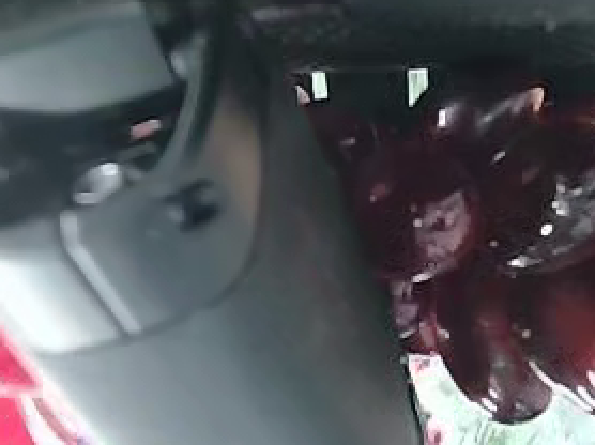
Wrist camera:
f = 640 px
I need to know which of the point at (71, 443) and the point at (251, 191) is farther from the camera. The point at (71, 443)
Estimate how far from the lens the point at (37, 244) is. 5.7 centimeters
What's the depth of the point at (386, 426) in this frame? 8.1 centimeters
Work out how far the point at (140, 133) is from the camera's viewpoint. 6.1 centimeters
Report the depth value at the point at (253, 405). 6.7 centimeters
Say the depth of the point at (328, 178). 7.6 centimeters
